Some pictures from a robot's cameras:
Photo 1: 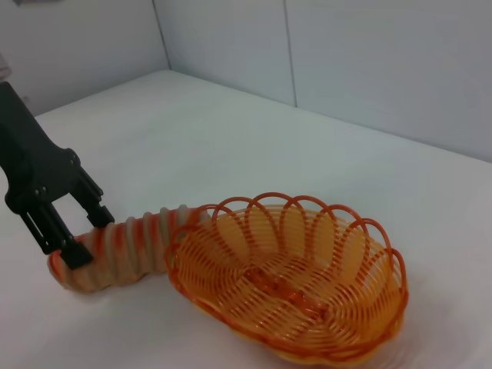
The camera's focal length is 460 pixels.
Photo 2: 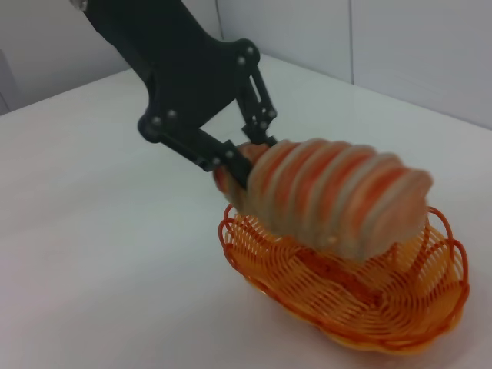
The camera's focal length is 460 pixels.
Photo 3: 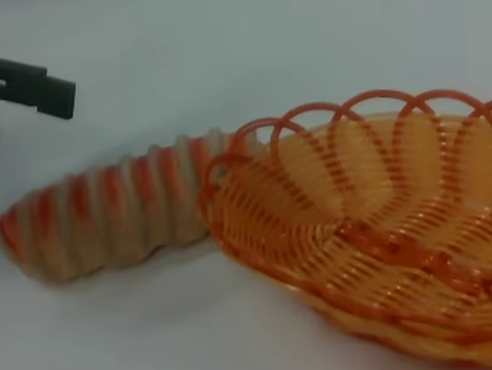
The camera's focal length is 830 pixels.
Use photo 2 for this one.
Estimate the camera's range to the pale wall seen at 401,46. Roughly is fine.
0.56 metres.
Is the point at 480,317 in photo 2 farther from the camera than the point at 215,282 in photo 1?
No.
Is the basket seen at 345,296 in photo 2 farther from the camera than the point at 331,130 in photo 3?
No.
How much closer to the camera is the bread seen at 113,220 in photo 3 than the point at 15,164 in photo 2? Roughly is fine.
0.22 metres.
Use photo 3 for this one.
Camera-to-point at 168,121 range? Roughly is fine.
0.55 metres.
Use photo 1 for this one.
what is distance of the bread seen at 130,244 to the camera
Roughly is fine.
0.41 metres.
